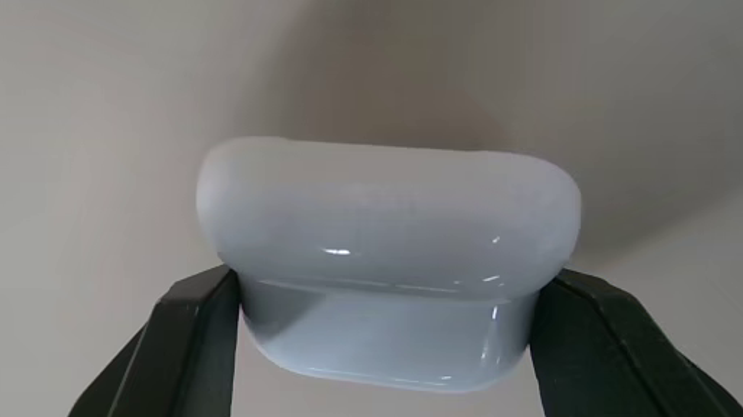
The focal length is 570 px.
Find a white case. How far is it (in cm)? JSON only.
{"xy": [387, 262], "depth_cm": 8.0}
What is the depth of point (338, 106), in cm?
9.9
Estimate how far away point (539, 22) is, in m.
0.085
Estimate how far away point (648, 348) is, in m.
0.069
